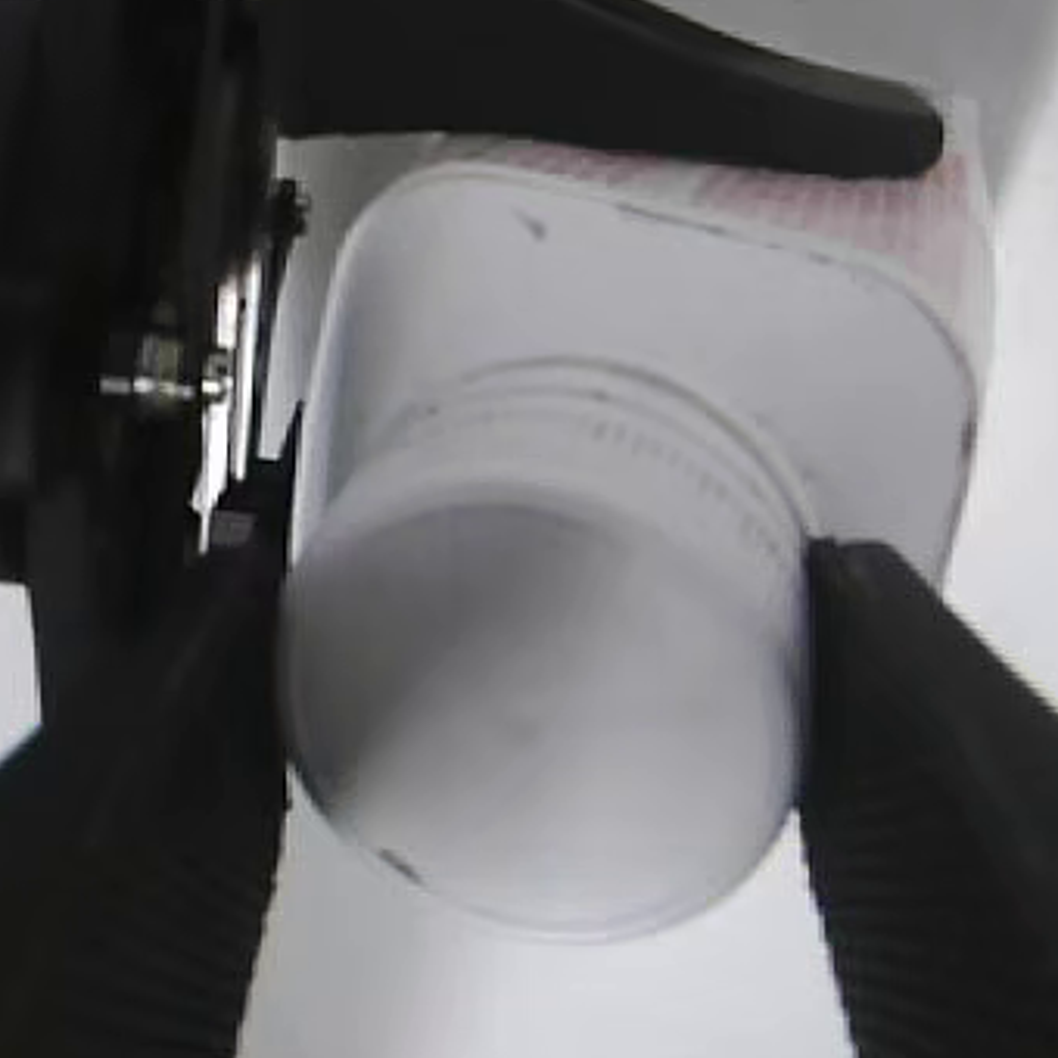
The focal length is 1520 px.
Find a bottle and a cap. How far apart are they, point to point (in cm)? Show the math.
Bottle: pixel (869, 318), depth ≈ 12.9 cm
Cap: pixel (543, 714), depth ≈ 10.9 cm
Offset across the image ≈ 3.9 cm
Depth offset = 12.9 - 10.9 = 2.0 cm
Distance = √(offset across the image² + depth offset²) = √(3.9² + 2.0²) = 4.4 cm
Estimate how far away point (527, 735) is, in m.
0.11
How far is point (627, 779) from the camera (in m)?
0.11
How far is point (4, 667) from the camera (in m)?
0.30
